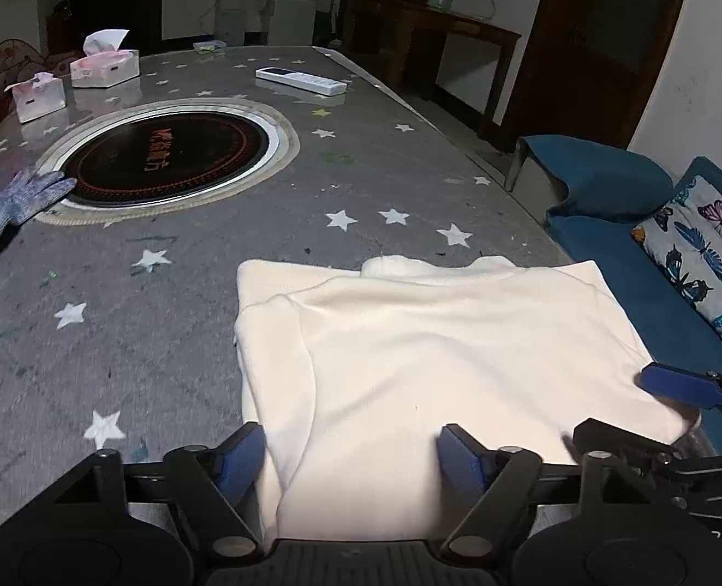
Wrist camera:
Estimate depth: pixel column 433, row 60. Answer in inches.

approximately 107.4 inches

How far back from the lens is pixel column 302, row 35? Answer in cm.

approximately 379.0 centimeters

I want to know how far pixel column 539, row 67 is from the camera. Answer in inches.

approximately 75.4 inches

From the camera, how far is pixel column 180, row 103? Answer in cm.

approximately 48.8 centimeters

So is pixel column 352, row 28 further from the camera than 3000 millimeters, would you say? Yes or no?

no

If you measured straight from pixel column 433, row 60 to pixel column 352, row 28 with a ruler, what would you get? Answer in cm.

approximately 74.5 centimeters

